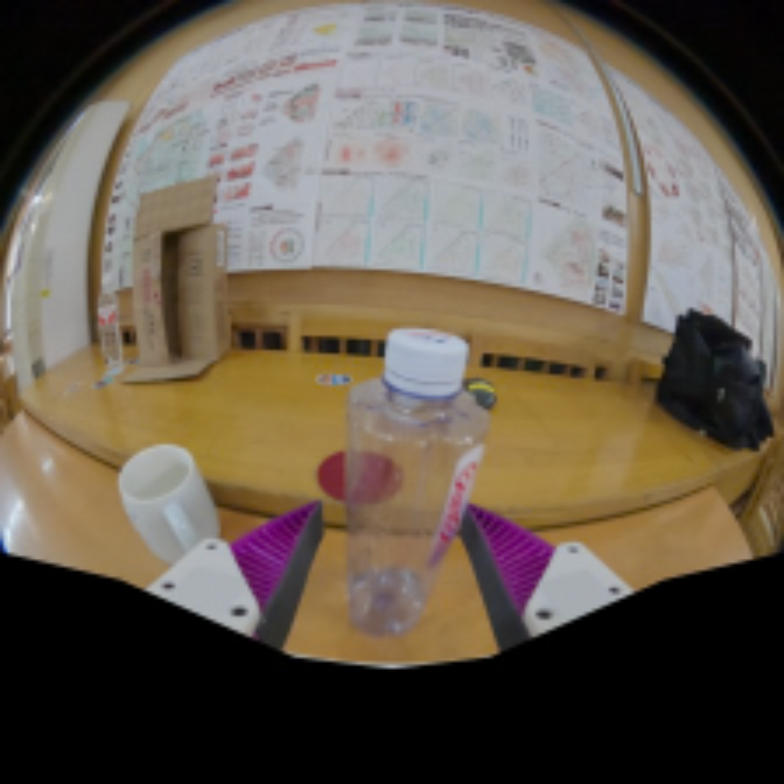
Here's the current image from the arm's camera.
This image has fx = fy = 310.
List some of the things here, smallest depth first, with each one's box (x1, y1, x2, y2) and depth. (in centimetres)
1. clear plastic bottle: [346, 329, 490, 634], 11.1 cm
2. dark red round coaster: [318, 452, 402, 504], 12.2 cm
3. white mug: [119, 444, 220, 564], 22.7 cm
4. cardboard box: [122, 178, 231, 382], 49.3 cm

